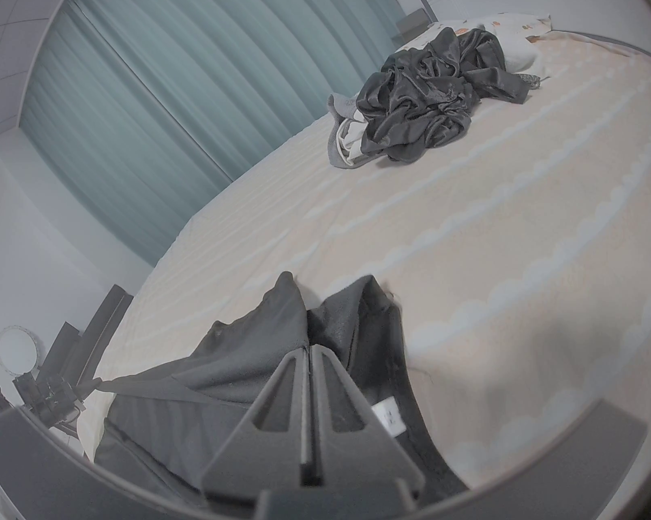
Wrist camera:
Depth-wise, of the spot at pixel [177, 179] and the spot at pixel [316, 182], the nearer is the spot at pixel [316, 182].
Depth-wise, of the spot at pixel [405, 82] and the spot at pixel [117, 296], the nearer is the spot at pixel [405, 82].
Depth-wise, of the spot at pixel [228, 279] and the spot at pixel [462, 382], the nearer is the spot at pixel [462, 382].
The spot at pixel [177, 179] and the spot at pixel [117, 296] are 1434 mm apart.
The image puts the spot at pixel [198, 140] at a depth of 1226 mm.
